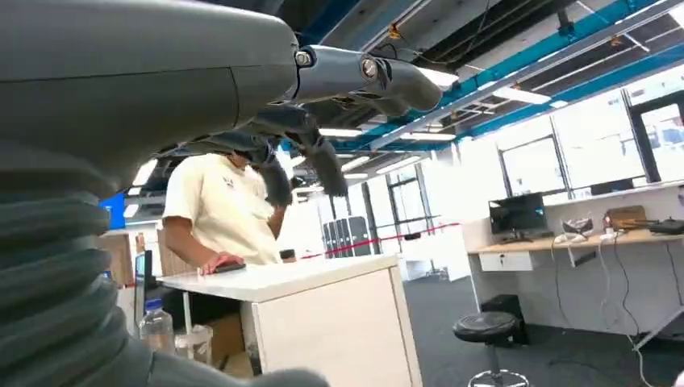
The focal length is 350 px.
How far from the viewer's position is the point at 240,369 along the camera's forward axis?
90.0 cm

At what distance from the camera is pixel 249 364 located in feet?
3.048
